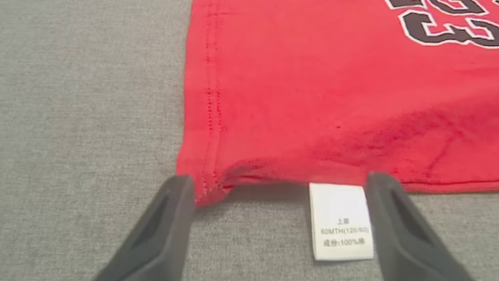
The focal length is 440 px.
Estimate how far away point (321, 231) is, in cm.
17.7
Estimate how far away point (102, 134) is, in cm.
21.0
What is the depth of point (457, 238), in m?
0.190
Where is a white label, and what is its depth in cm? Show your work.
Location: (341, 221)
Opposite edges: (338, 185), (343, 260)
Size in pixels = sqrt((343 - 338)**2 + (260 - 185)**2) = 75 px
True size ~ 3.1 cm
Depth = focal length * true size / size in pixels = 440 * 3.1 / 75 = 18.2 cm
